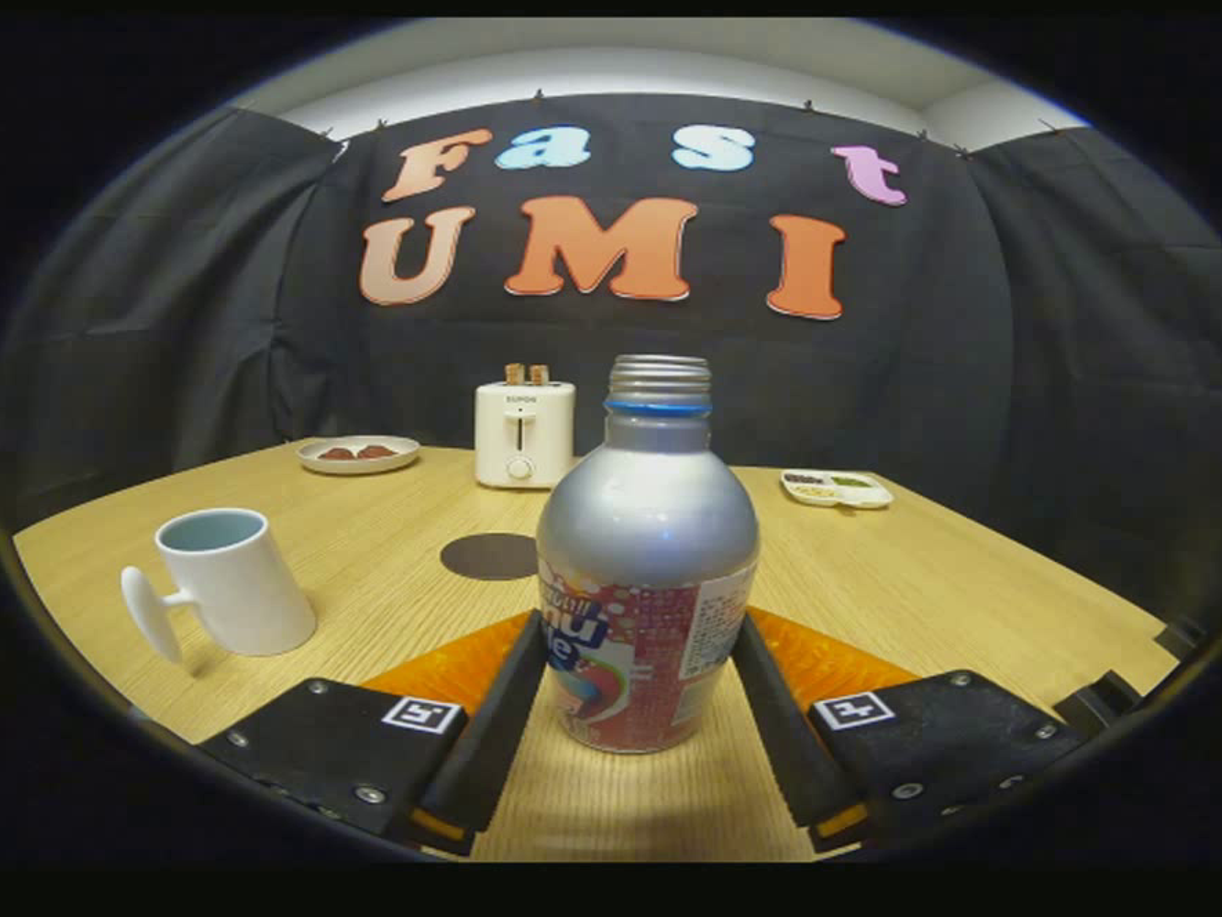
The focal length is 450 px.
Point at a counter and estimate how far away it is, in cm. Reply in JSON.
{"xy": [945, 593], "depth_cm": 30.1}
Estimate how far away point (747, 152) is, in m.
0.75
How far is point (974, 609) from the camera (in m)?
0.26
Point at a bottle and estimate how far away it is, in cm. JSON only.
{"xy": [648, 565], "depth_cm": 10.6}
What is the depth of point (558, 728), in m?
0.16
